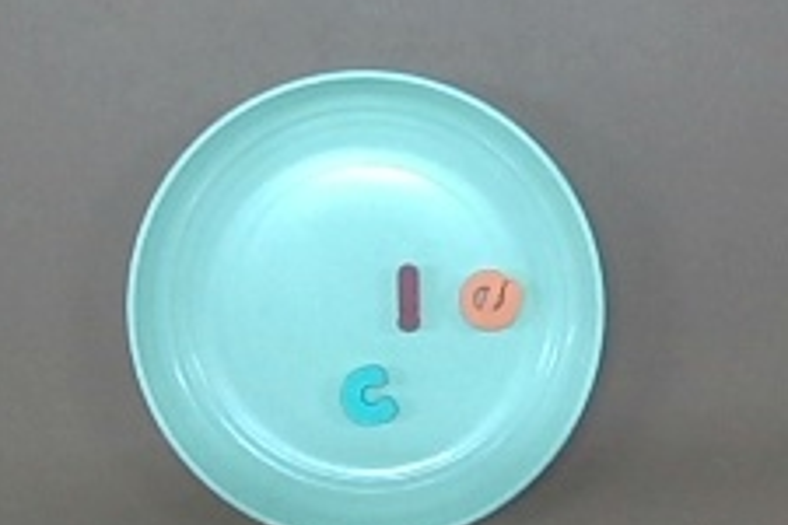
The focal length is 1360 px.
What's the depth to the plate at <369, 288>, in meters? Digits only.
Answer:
0.577
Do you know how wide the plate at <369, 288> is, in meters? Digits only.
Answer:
0.197
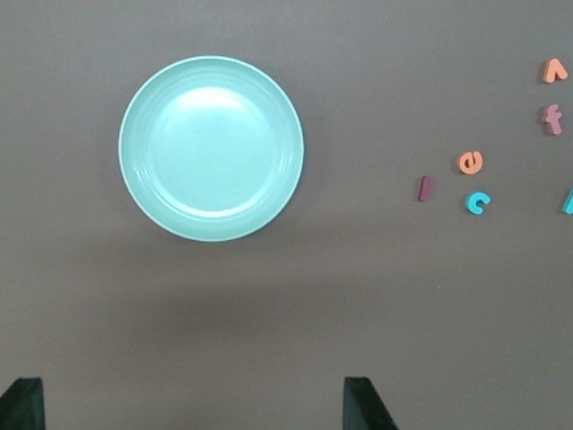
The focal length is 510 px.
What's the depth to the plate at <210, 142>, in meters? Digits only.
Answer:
0.556
